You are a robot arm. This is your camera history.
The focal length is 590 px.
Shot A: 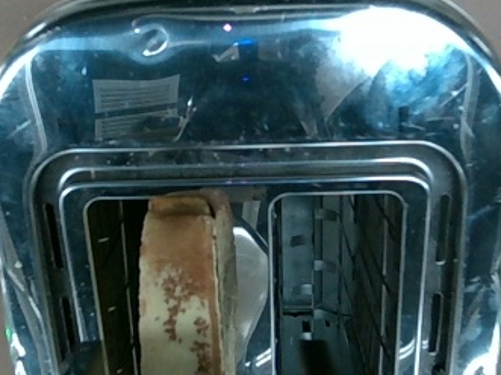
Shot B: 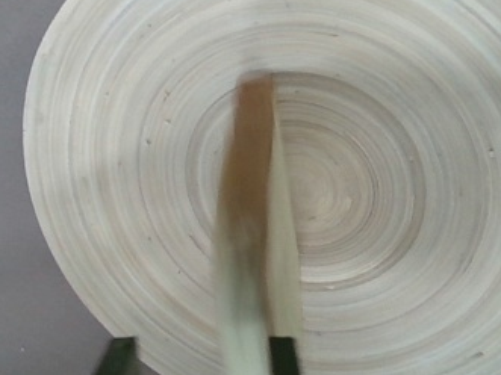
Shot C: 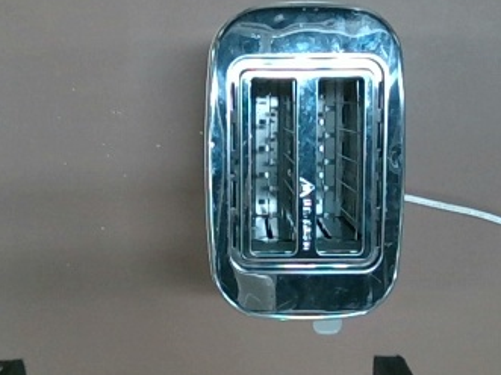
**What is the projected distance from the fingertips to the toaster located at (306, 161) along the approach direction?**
29.4 cm

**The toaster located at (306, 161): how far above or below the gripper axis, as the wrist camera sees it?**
up 2.1 cm

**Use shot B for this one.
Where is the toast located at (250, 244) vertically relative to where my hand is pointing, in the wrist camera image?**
up 2.9 cm

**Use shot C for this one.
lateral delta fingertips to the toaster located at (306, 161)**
right 6.5 cm

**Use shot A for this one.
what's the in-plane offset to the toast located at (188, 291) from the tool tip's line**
left 0.2 cm, up 3.0 cm

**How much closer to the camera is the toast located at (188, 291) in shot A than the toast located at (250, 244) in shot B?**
4.4 cm

